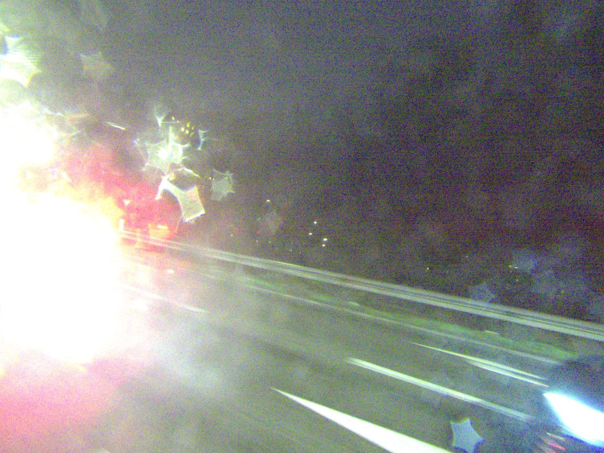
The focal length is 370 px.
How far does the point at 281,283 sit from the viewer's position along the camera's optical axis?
11.1 metres

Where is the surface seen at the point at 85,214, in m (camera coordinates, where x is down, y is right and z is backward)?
(-0.19, -3.61, -6.49)

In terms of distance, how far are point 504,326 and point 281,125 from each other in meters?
7.75

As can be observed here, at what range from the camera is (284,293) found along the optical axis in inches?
401

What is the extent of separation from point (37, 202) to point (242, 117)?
4716 mm

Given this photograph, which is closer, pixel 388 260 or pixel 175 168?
pixel 388 260

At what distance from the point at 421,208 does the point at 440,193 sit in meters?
2.32

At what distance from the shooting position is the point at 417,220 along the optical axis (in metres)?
13.9

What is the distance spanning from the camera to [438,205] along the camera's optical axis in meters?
14.1

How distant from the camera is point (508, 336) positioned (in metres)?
7.97

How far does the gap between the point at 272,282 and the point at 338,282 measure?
2313 millimetres

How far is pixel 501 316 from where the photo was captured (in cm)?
748

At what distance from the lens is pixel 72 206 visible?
21.3ft

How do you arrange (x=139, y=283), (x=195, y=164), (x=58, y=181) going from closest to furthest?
1. (x=58, y=181)
2. (x=139, y=283)
3. (x=195, y=164)

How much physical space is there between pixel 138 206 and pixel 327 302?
1240 inches

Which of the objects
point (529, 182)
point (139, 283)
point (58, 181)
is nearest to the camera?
point (58, 181)

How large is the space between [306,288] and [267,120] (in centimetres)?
812

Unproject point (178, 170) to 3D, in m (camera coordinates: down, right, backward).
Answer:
(-3.63, -8.35, -26.11)

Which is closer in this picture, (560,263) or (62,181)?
(62,181)

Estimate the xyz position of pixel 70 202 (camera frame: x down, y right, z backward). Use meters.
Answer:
(-0.41, -4.17, -7.07)

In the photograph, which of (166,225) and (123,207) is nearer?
(166,225)

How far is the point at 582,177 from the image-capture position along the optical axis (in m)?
12.8

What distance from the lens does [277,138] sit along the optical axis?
3132 millimetres
